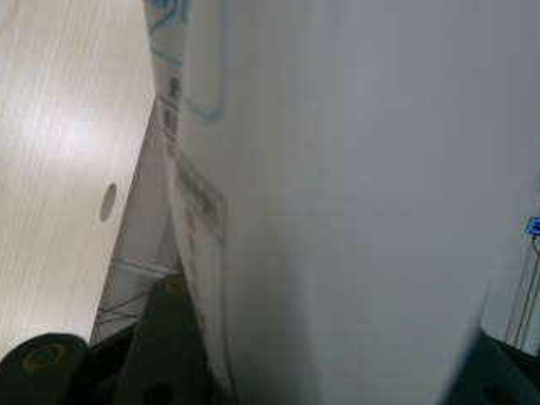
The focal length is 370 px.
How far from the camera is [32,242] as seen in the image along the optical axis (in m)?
0.264

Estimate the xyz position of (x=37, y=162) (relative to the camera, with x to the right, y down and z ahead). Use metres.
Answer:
(-0.160, -0.027, 0.240)

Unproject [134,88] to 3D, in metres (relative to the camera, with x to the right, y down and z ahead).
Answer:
(-0.157, -0.132, 0.412)

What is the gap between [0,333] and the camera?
0.252 m

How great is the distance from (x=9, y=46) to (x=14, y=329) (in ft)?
0.706

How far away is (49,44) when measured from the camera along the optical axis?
0.712 ft

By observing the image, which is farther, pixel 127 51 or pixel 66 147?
pixel 127 51

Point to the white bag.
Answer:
[358,203]

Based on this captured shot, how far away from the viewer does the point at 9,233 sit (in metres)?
0.229

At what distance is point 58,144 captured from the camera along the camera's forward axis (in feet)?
0.860

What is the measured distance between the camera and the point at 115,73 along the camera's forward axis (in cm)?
34.0

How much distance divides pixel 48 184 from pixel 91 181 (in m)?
0.090

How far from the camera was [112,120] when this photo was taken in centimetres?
36.7

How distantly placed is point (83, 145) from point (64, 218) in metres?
0.067

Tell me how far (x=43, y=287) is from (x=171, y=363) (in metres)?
0.307

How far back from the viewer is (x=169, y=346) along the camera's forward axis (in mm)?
64

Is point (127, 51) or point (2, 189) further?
point (127, 51)

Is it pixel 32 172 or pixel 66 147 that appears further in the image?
pixel 66 147
